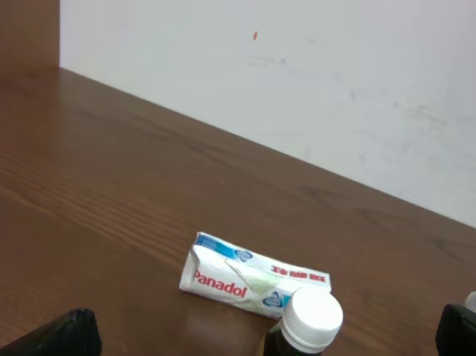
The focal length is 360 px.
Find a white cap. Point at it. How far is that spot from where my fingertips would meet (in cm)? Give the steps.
Where the fingertips would meet: at (256, 325), depth ≈ 9.5 cm
White cap: at (312, 319), depth ≈ 18.3 cm
Forward = object depth - fingertip depth = 18.3 - 9.5 = 8.8 cm
Right of the fingertips ≈ 2.8 cm
Down from the fingertips ≈ 2.8 cm
Straight-line distance = √(forward² + right² + down²) = √(8.8² + 2.8² + 2.8²) = 9.6 cm
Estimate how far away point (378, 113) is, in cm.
56.3
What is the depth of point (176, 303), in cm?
30.4
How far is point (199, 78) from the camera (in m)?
0.621
